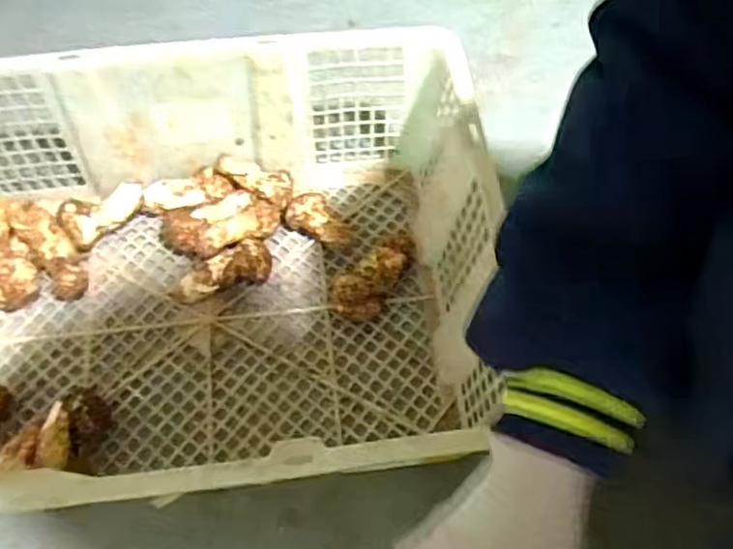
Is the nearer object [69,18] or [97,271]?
[97,271]

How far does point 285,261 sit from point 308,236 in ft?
0.107

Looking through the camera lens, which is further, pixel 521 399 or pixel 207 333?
pixel 207 333

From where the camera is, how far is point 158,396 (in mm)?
586

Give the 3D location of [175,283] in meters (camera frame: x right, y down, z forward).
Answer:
(-0.176, 0.008, 0.638)

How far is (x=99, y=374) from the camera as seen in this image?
23.52 inches

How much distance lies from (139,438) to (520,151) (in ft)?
1.499

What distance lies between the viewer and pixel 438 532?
0.314 metres

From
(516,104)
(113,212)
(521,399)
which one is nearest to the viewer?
(521,399)

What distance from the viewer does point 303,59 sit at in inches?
22.83

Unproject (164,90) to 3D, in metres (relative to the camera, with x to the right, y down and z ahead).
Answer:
(-0.172, -0.157, 0.589)

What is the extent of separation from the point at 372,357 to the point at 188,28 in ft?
1.506

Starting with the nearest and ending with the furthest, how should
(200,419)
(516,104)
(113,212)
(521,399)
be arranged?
1. (521,399)
2. (200,419)
3. (113,212)
4. (516,104)

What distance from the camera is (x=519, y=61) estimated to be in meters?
0.760

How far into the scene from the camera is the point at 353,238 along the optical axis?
0.655 m

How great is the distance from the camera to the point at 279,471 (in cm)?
41.0

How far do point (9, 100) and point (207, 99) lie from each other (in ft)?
0.531

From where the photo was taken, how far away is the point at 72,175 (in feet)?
2.171

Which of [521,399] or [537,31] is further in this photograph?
[537,31]

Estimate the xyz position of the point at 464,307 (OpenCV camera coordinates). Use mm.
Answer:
(79, 27, 553)

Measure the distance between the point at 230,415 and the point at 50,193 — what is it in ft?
0.961

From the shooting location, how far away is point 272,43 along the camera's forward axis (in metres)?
0.564

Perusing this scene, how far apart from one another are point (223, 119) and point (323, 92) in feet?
0.308
